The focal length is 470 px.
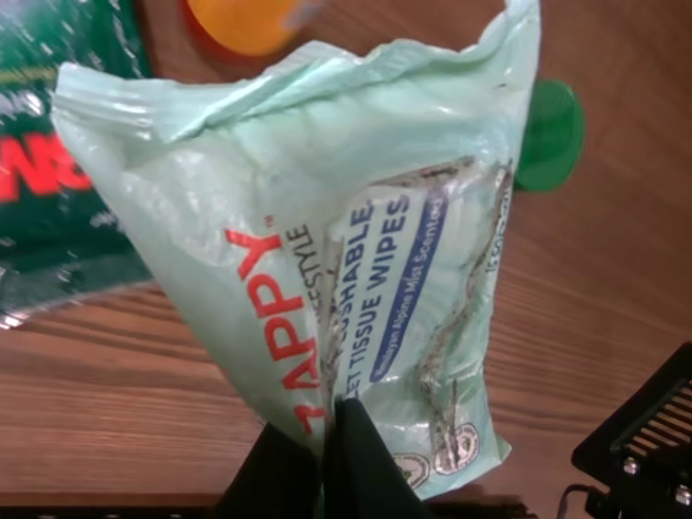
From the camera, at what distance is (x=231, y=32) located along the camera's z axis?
21.4cm

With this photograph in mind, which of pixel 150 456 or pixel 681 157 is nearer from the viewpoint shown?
pixel 150 456

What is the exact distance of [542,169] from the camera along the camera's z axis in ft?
0.95

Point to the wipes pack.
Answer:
[349, 289]

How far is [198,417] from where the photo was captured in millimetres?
308

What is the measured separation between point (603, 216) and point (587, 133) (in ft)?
0.28

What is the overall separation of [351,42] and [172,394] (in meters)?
0.26

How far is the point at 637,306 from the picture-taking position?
0.51 metres

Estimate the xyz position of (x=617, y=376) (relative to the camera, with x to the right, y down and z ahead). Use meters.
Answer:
(0.297, 0.129, 0.524)

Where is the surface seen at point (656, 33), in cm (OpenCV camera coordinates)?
(28.5, -20.7, 44.2)

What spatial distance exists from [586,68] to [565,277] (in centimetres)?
18.5

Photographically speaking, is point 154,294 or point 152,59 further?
point 154,294

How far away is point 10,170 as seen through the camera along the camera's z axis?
223 mm

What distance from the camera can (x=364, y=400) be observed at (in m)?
0.12

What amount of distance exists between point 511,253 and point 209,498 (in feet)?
1.01

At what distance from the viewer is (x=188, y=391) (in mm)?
301

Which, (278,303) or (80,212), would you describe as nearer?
(278,303)

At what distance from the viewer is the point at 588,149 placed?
43.0 centimetres
